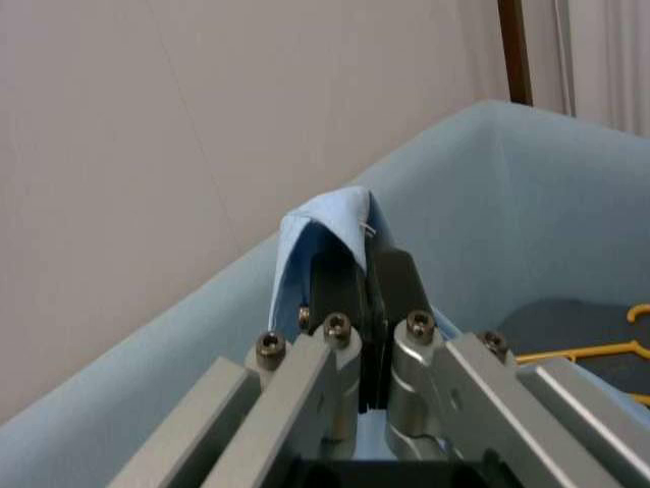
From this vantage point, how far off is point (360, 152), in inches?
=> about 29.3 in
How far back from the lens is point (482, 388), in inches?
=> about 2.8 in
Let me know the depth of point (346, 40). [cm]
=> about 70.3 cm
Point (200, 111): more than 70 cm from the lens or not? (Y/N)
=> N
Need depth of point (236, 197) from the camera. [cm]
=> about 64.5 cm
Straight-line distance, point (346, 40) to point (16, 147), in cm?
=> about 58.9 cm
